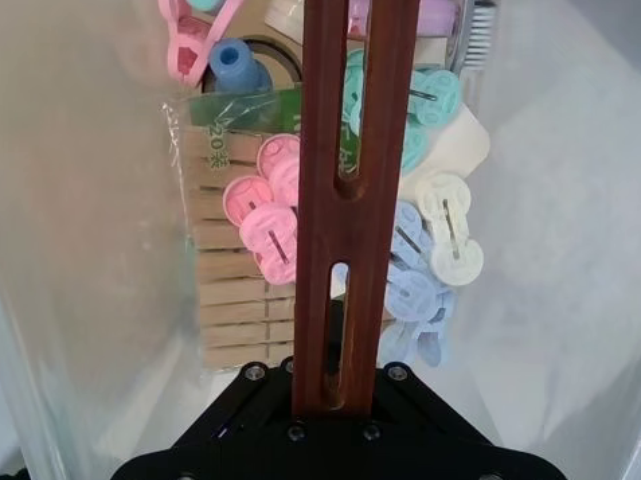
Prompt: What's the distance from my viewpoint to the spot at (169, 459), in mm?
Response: ~115 millimetres

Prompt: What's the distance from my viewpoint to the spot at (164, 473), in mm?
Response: ~112 millimetres

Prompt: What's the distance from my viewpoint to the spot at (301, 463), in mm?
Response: ~115 millimetres

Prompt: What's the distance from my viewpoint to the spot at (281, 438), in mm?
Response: ~121 millimetres

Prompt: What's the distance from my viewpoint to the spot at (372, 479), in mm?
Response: ~112 millimetres

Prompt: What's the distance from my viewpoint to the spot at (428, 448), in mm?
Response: ~120 millimetres

